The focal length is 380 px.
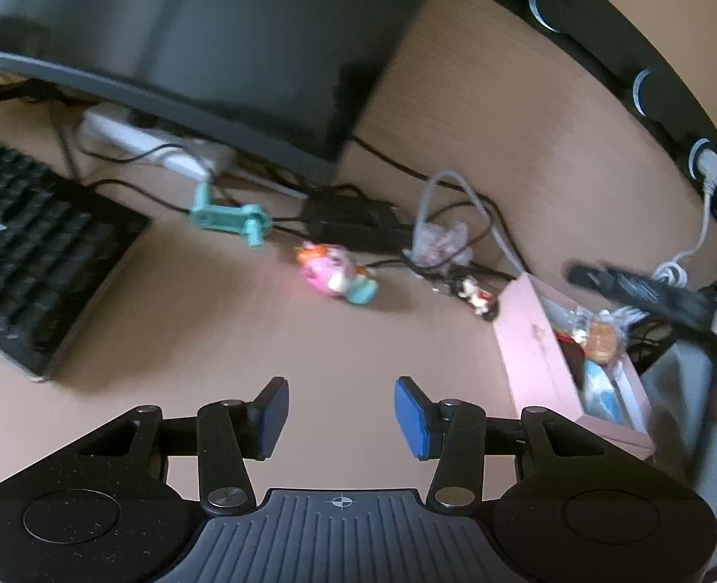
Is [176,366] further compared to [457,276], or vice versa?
[457,276]

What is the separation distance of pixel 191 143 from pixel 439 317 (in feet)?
1.03

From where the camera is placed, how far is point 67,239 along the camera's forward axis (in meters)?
0.18

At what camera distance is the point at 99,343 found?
19.4 centimetres

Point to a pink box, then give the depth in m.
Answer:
[535,354], 0.342 m

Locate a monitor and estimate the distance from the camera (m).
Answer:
(216,38), 0.215 m

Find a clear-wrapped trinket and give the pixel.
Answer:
(442,242)

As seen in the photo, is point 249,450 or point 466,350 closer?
point 249,450

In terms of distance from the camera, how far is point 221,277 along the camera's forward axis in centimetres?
28.4

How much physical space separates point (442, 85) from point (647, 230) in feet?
1.13

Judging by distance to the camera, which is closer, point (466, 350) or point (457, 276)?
point (466, 350)

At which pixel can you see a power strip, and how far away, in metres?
[143,139], 0.329 metres

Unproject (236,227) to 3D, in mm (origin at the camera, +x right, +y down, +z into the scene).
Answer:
(-107, -57, 322)

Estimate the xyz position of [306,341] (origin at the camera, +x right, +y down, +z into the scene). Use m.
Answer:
(-0.038, 0.037, 0.280)

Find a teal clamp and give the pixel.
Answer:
[229, 214]

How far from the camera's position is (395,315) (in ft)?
1.16

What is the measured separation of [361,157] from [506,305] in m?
0.23

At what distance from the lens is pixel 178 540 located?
0.155ft

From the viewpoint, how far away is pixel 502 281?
48.6 cm

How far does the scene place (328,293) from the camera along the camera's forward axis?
1.032 feet

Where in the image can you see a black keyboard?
(4, 245)

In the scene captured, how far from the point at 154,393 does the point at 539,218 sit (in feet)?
1.45

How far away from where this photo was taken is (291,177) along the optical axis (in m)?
0.42
